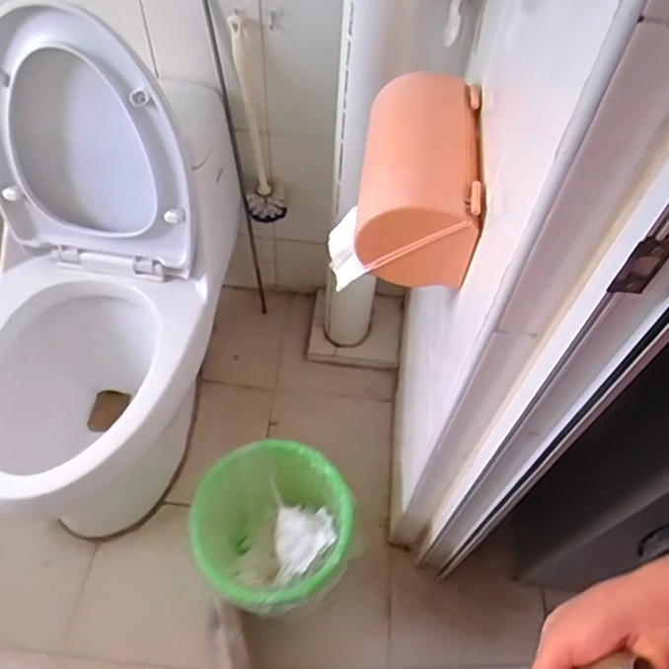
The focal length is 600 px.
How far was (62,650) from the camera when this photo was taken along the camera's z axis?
1068mm

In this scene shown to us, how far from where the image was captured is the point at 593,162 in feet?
1.334

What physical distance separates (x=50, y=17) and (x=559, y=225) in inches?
30.92

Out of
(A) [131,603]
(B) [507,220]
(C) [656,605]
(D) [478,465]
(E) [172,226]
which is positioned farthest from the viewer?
(A) [131,603]

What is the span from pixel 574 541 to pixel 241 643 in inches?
24.53

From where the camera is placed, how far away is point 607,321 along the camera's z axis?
516 mm

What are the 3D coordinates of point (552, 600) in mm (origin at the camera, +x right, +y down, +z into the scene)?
(405, 496, 1111)

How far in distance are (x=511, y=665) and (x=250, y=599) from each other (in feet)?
1.695

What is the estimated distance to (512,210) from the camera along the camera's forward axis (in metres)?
0.626

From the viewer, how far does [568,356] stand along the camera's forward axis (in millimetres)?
588

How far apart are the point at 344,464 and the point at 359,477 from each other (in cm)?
4.2

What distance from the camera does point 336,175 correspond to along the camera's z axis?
105.7 centimetres

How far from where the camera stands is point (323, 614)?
1097 mm

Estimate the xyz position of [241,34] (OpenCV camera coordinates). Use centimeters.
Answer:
(-15.7, -50.5, 100.2)

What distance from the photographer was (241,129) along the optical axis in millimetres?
1154

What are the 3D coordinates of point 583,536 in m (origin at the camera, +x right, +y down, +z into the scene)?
(0.445, 0.361, 1.065)

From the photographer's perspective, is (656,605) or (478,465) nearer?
(656,605)

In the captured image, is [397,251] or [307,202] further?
[307,202]

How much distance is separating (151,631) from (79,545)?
8.54 inches

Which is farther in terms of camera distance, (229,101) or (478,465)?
(229,101)

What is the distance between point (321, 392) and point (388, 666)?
1.809 ft

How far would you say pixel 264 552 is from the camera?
42.86 inches

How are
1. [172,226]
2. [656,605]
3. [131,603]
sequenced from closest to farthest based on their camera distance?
[656,605] < [172,226] < [131,603]
